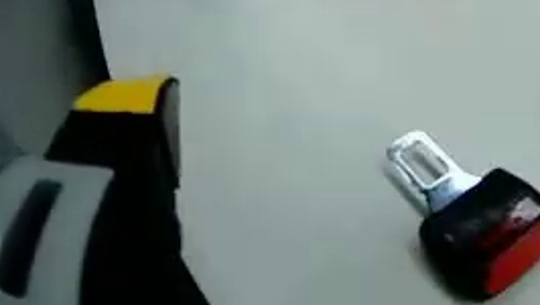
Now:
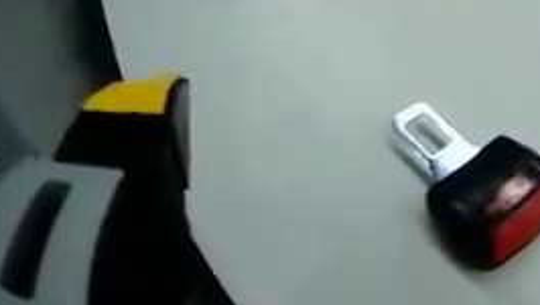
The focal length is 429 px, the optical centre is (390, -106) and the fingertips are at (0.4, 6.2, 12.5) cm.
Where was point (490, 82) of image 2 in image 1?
[488, 111]
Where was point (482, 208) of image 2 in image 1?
[476, 241]
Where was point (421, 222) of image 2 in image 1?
[414, 252]
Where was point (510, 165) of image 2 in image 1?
[506, 199]
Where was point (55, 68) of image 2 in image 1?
[48, 76]
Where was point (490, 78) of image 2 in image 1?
[488, 106]
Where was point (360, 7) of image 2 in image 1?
[357, 26]
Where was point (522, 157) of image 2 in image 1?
[518, 191]
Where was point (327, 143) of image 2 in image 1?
[323, 166]
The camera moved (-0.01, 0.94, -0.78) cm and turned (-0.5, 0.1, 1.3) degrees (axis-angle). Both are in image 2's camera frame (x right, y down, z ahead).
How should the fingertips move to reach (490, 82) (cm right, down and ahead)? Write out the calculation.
Same point in image 1: (488, 111)
Lens distortion: too large to triangulate
Depth by eye ≈ 21.5 cm
Right of the camera ≈ 5.5 cm
Down from the camera ≈ 10.3 cm
From the fingertips = (right, down, depth) - fingertips = (5.5, 10.3, 21.5) - (0.4, 6.2, 12.5) = (5.1, 4.1, 9.0) cm
Would closing now pinch that exact spot? no
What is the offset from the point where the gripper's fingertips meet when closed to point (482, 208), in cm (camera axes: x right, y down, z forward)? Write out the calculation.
Same point in image 1: (476, 241)
Lens distortion: too large to triangulate
Depth by eye ≈ 13.0 cm
Right of the camera ≈ 3.5 cm
Down from the camera ≈ 12.1 cm
From the fingertips = (right, down, depth) - fingertips = (3.5, 12.1, 13.0) - (0.4, 6.2, 12.5) = (3.1, 5.9, 0.5) cm
Would closing now pinch that exact spot? no
